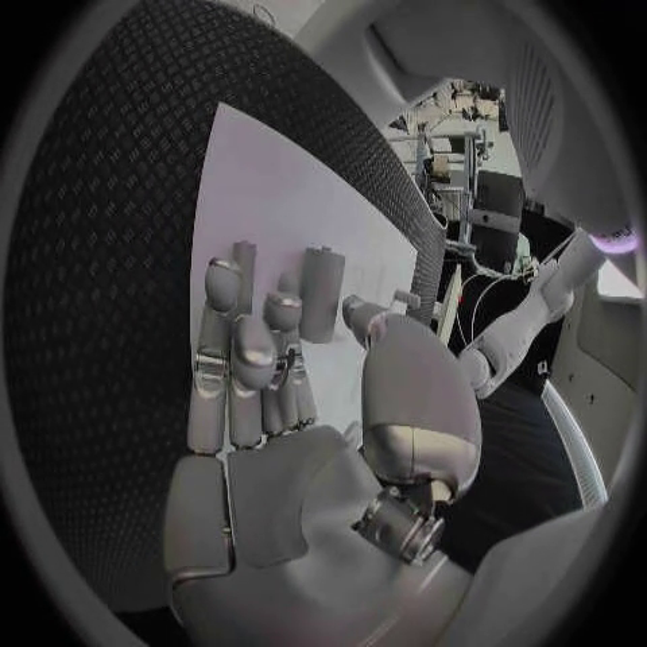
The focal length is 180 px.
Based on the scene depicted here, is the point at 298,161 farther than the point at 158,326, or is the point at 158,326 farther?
the point at 298,161

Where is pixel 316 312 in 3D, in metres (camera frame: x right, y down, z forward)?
(-0.002, -0.006, 0.138)

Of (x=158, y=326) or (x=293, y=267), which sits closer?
(x=158, y=326)

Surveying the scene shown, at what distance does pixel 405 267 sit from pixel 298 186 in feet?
0.822

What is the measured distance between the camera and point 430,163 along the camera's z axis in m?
0.945

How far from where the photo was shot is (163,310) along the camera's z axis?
0.288 feet

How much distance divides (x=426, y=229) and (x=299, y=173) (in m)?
0.383

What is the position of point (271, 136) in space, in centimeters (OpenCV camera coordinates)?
(-3.4, -10.8, 10.2)

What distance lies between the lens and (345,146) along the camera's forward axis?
149 mm

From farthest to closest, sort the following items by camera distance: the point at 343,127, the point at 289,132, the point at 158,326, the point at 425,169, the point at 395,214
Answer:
the point at 425,169 > the point at 395,214 > the point at 343,127 > the point at 289,132 > the point at 158,326

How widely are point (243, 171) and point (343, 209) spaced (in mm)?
101

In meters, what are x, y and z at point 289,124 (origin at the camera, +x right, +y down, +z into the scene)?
(-0.023, -0.123, 0.107)

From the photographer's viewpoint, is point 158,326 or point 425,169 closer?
point 158,326

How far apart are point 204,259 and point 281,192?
6.7cm

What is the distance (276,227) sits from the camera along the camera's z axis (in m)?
0.125

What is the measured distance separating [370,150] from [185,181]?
19.7 cm

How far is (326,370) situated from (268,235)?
5.49 inches

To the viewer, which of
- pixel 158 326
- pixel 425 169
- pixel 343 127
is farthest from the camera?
pixel 425 169

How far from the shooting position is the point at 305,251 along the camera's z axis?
0.148 meters

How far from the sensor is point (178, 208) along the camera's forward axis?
80mm

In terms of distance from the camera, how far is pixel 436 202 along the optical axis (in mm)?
1111

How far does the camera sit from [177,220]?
81 millimetres

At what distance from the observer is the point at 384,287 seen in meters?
0.261
